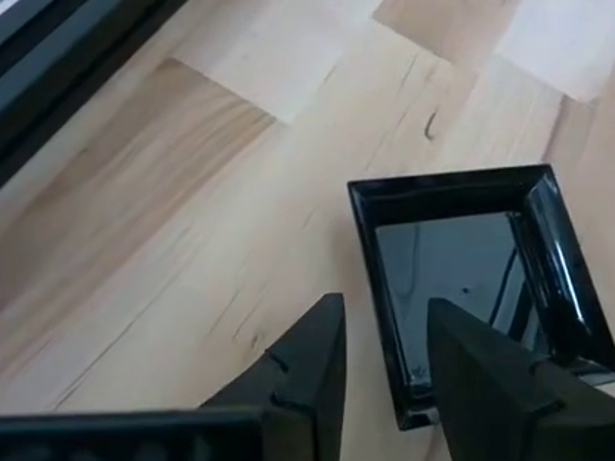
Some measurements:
the surface at (485, 68) ↔ the surface at (77, 145) distance = 13.2 centimetres.
the surface at (362, 82) behind the surface at (123, 297) (depth) = 3.2 centimetres.
the surface at (62, 138) camera distance = 13.5 centimetres.
viewer distance to the surface at (213, 61) = 15.0 centimetres.
depth to the surface at (77, 145) = 13.5 centimetres.
